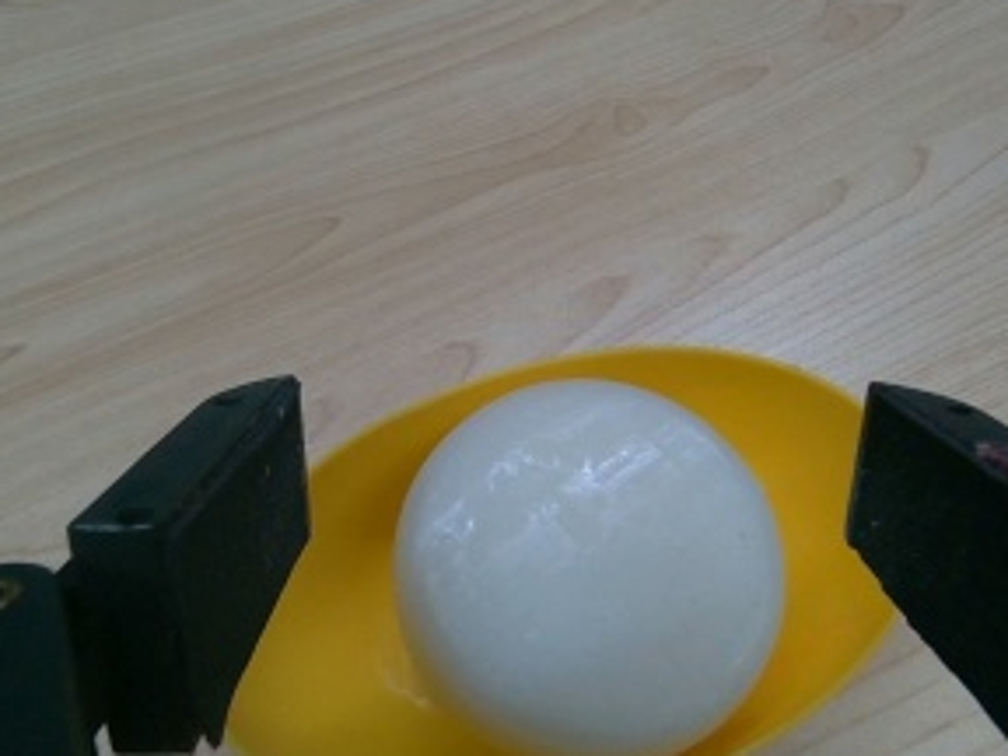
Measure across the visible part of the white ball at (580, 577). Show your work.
Real span ≈ 6.2 cm
Opposite edges: (397, 577), (782, 577)
Span in pixels = 782 - 397 = 385 px
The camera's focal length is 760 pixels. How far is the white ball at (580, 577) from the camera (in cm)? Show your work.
Depth = focal length · real span / span in pixels = 760 · 6.2 / 385 = 12.2 cm
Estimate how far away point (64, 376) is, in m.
0.21
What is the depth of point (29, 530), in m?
0.19
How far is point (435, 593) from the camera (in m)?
0.12
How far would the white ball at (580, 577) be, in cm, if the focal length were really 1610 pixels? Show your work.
Depth = focal length · real span / span in pixels = 1610 · 6.2 / 385 = 25.9 cm
